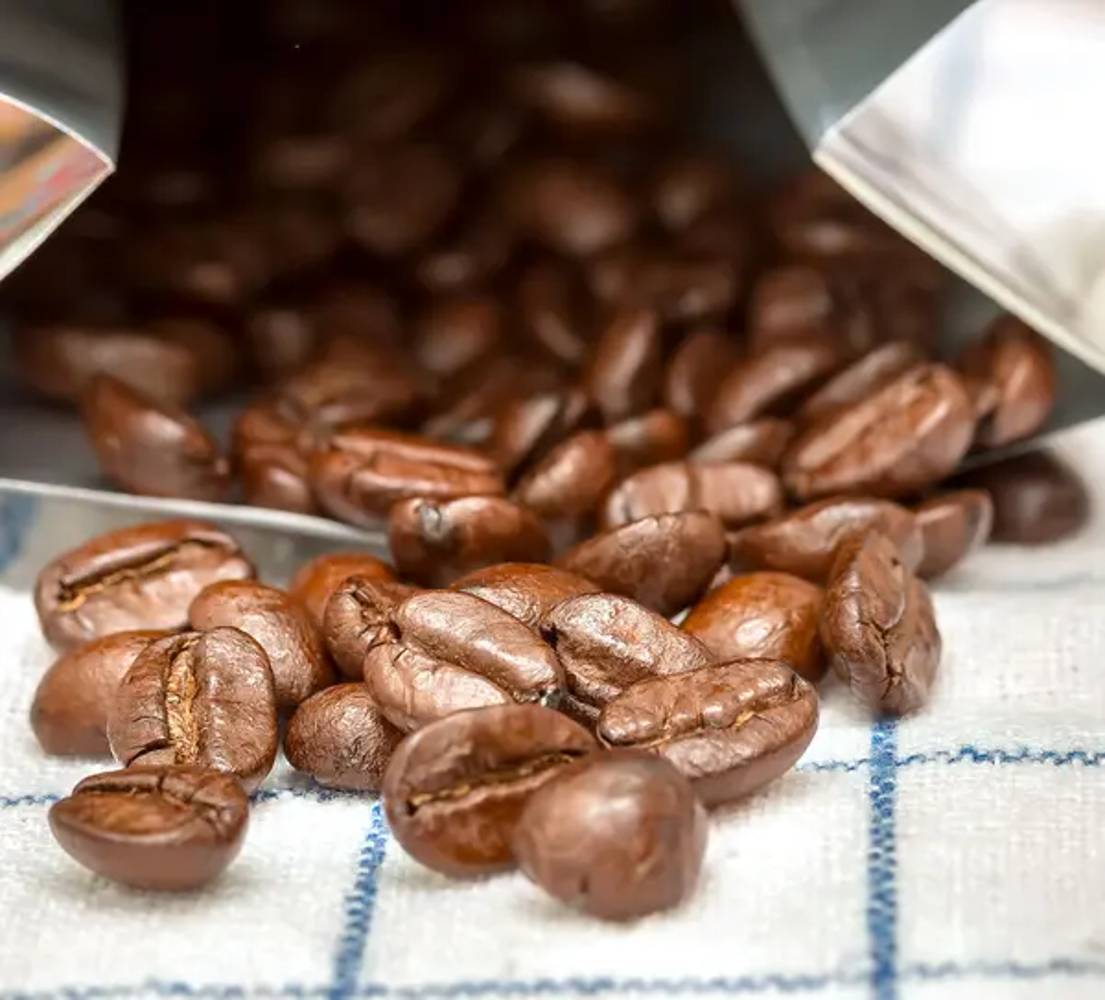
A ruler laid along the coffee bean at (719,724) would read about 1.1 cm.
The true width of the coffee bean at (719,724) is 0.7 cm.
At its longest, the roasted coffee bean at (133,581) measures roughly 1.2 cm.
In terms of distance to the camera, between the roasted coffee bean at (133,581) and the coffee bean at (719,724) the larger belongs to the roasted coffee bean.
